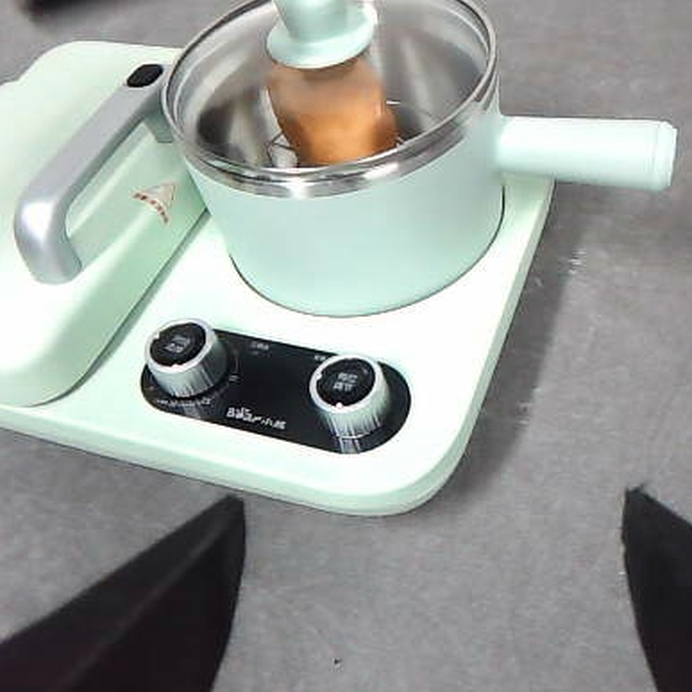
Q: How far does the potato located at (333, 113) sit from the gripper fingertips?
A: 28.7 cm
